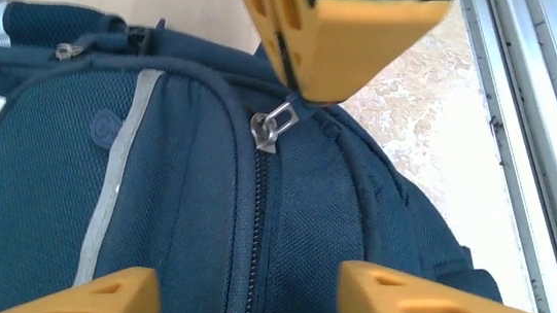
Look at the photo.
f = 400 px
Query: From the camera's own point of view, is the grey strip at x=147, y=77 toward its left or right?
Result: Left
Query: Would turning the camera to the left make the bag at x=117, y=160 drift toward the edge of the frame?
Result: No
